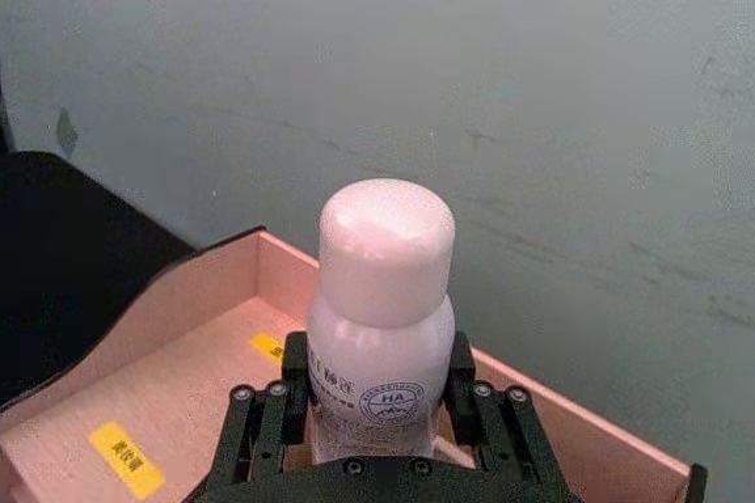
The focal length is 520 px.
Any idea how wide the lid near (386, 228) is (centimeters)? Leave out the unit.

3.2

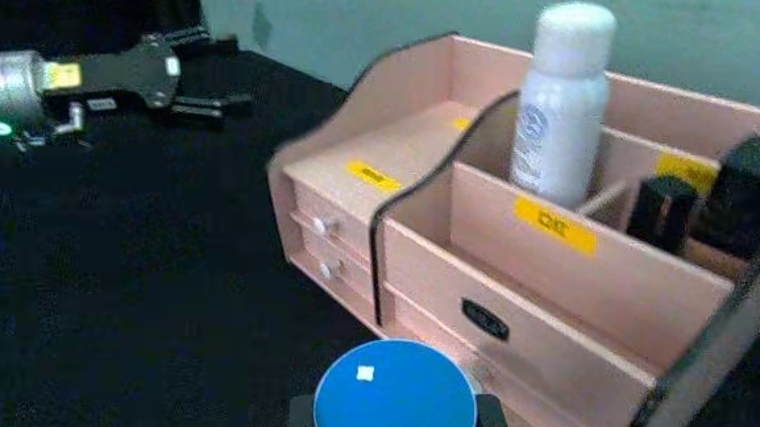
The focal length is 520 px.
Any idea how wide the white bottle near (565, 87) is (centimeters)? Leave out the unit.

4.1

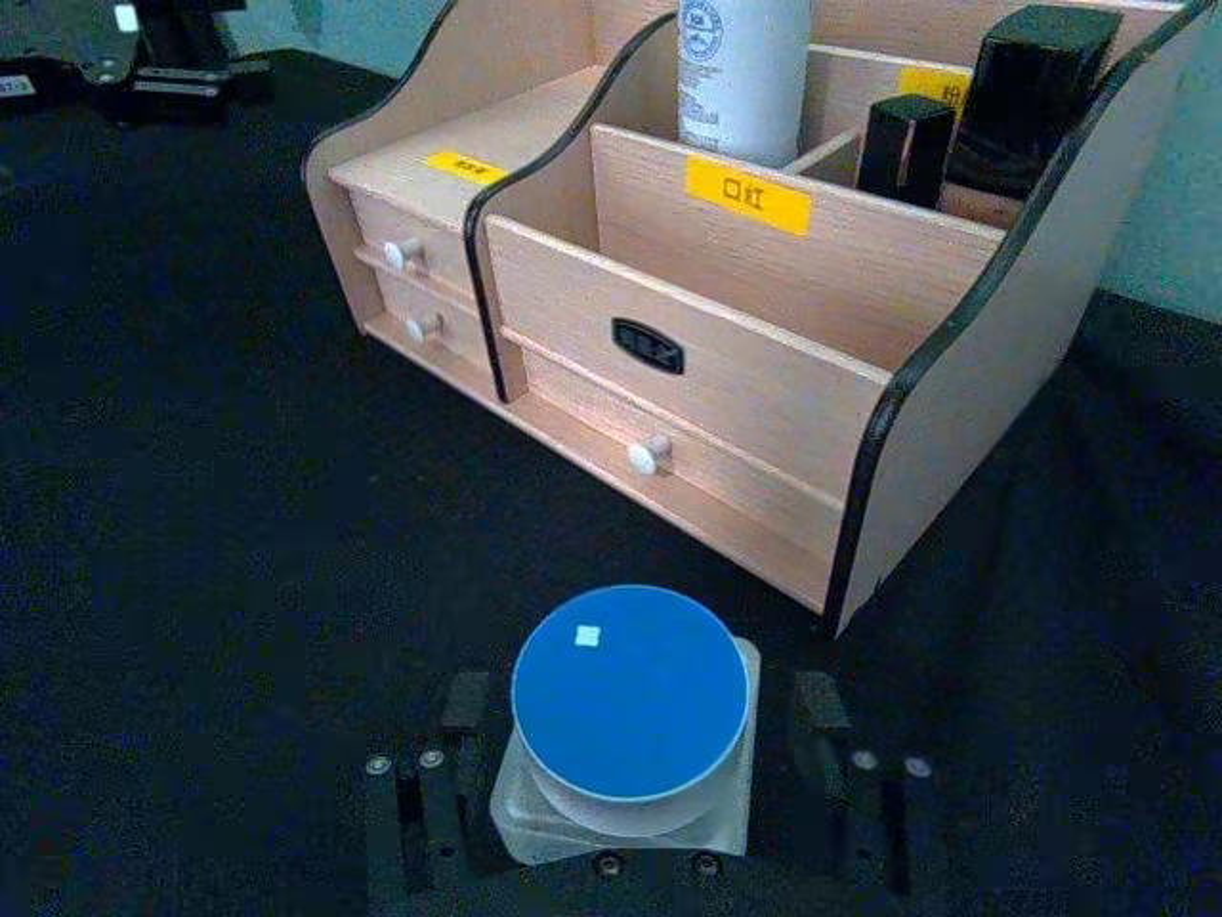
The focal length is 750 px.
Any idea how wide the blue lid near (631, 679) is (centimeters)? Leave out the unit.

5.1

